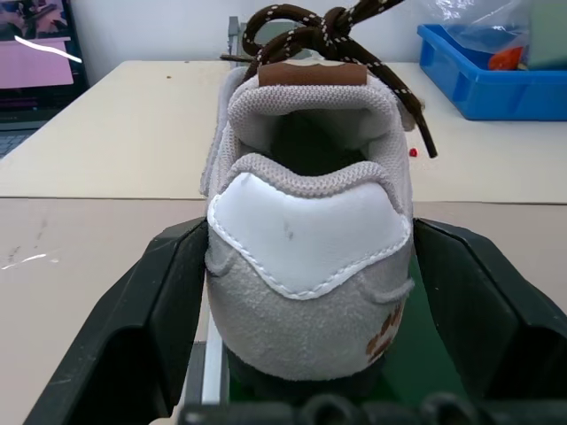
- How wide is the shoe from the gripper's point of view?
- 53 millimetres
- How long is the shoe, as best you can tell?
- 79 millimetres
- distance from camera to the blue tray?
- 389 millimetres
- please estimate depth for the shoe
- 78 millimetres
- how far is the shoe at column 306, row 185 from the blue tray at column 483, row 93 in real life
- 402 millimetres
